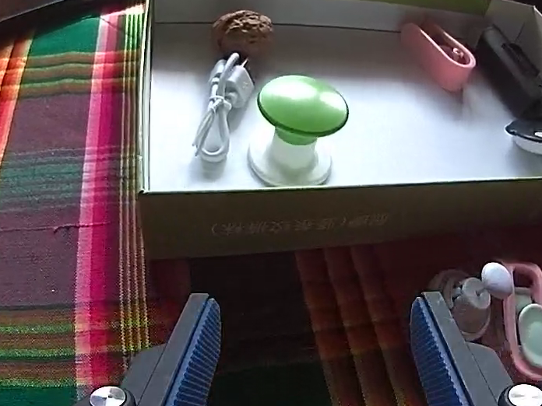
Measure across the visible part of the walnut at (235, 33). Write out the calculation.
Physical size ≈ 2.8 cm
Edge pixels: (212, 33), (272, 33)
Apparent size = 272 - 212 = 60 px
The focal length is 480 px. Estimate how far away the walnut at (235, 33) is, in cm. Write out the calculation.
Depth = focal length * physical size / apparent size = 480 * 2.8 / 60 = 22.4 cm
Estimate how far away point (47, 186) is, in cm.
16.2
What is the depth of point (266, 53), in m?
0.23
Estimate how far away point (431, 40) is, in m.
0.26
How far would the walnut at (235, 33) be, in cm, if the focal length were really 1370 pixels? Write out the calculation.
Depth = focal length * physical size / apparent size = 1370 * 2.8 / 60 = 63.9 cm
